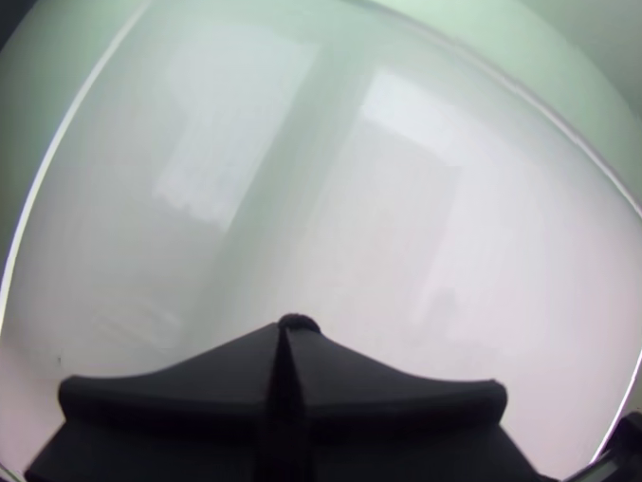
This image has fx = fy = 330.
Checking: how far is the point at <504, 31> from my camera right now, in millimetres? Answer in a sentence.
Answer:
The distance from the camera to the point at <504, 31> is 606 millimetres.
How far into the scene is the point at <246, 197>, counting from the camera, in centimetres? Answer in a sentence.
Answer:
Along the camera's viewing axis, the point at <246, 197> is 56.8 centimetres out.
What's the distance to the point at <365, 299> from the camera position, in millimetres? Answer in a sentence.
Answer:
Seen from the camera, the point at <365, 299> lies at a depth of 578 millimetres.
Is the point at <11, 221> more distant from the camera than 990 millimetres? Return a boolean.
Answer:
False
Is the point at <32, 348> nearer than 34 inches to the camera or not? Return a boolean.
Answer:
True
